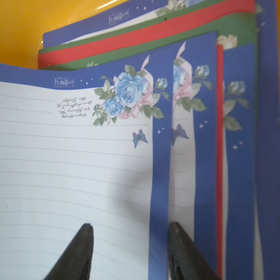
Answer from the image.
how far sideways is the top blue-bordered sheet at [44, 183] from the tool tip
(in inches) 2.3 inches to the left.
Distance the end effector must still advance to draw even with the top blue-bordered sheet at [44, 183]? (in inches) 1.3 inches.
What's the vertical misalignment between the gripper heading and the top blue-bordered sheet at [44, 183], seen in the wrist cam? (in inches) 0.2 inches up.
